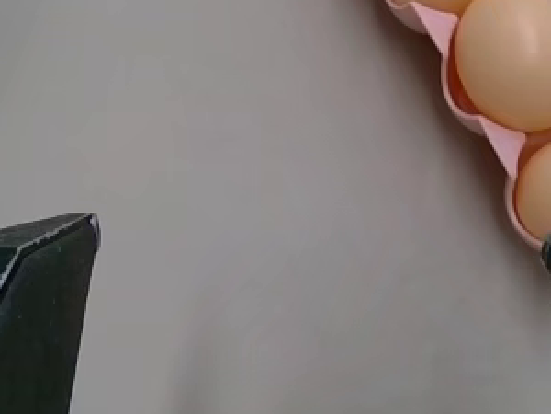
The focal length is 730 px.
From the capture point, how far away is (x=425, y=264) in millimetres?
240

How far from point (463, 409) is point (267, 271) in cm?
7.3

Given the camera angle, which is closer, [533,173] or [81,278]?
[81,278]

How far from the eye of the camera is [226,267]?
229 millimetres

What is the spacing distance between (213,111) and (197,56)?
23 mm

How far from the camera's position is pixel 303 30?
273 millimetres

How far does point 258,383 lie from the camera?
0.215 m

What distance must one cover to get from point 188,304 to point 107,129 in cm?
6.7

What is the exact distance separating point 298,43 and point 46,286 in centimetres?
20.6

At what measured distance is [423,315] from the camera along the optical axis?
23.2cm

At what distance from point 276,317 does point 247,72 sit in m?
0.090

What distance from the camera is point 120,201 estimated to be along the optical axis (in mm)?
234

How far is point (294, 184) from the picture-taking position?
245 millimetres

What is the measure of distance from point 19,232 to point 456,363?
0.171 metres

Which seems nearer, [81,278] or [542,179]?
[81,278]

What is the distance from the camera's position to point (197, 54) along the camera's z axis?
26.1cm

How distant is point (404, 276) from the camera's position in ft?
0.777

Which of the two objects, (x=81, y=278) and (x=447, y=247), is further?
(x=447, y=247)

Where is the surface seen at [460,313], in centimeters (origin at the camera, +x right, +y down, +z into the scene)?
(5.9, 3.4, 23.5)

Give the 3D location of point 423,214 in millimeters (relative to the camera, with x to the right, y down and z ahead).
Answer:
(50, 2, 249)

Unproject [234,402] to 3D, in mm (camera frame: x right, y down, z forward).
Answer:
(-12, 57, 212)
